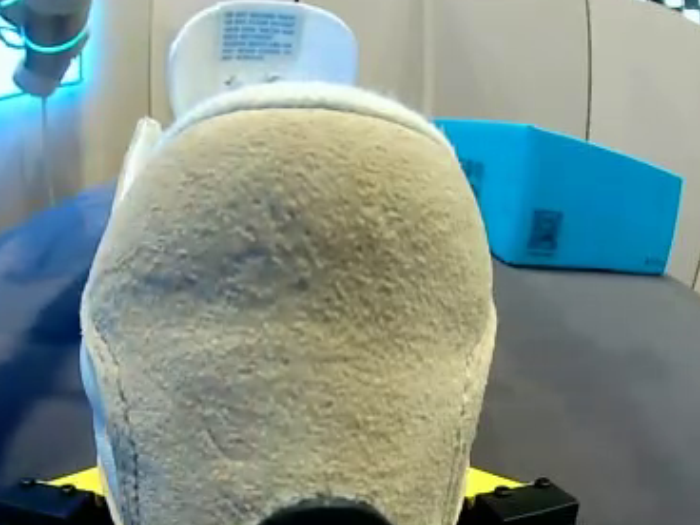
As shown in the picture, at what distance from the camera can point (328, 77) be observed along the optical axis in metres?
0.159

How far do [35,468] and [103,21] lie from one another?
2143 millimetres

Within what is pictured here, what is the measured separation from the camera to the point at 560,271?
39.4 centimetres

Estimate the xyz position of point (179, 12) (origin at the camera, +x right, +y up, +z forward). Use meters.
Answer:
(-0.731, 1.222, 1.507)

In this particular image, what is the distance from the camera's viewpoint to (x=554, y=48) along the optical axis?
1579mm

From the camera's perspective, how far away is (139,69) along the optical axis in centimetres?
159.5

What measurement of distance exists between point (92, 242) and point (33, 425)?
30.6 cm

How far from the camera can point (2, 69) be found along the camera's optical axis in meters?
1.247

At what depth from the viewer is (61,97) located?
149.7 centimetres

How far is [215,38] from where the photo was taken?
13.3 centimetres

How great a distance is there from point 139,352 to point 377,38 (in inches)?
73.04

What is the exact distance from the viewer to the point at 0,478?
0.094 meters

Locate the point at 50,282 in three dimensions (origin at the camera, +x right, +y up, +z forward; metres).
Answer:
(-0.253, -0.009, 0.272)

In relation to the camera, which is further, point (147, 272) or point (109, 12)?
point (109, 12)

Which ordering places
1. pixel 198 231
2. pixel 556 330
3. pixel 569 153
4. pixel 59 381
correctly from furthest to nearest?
pixel 569 153
pixel 556 330
pixel 59 381
pixel 198 231

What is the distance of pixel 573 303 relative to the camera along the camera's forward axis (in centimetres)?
31.2

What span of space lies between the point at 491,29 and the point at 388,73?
0.570 m

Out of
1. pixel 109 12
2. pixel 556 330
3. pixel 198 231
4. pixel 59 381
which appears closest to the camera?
pixel 198 231

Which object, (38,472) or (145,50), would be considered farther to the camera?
(145,50)

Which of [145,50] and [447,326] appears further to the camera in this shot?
[145,50]

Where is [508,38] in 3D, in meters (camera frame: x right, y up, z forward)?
(0.785, 1.073, 1.592)

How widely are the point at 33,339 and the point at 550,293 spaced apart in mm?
401

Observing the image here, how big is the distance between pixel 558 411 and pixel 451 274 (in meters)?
0.159
